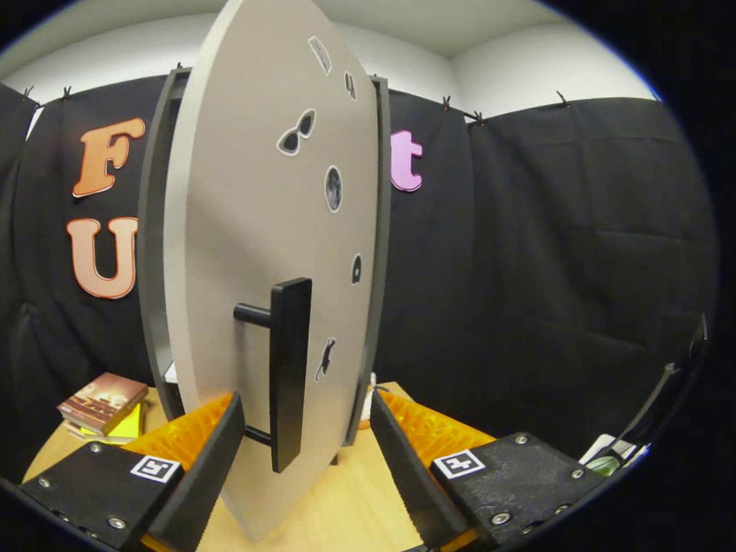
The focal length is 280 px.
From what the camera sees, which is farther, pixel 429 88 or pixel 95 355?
pixel 429 88

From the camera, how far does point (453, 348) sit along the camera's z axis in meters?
1.193

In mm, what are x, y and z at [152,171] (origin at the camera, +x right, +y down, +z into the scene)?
(-271, -162, 269)

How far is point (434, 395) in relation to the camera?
1215mm

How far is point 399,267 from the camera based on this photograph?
3.495 feet

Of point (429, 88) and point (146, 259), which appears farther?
point (429, 88)

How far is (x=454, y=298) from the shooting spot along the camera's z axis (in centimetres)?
116.0

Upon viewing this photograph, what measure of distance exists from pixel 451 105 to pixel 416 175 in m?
0.610

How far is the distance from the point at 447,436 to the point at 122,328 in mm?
904

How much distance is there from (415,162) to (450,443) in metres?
1.113

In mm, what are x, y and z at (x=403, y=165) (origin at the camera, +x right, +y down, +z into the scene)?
(153, -477, 1012)

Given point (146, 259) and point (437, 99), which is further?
point (437, 99)

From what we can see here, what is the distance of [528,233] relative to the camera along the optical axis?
3.095 feet

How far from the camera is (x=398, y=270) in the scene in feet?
3.498

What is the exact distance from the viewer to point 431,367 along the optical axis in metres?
1.176

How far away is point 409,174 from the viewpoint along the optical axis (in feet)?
3.366

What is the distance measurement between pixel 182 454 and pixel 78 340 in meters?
0.977
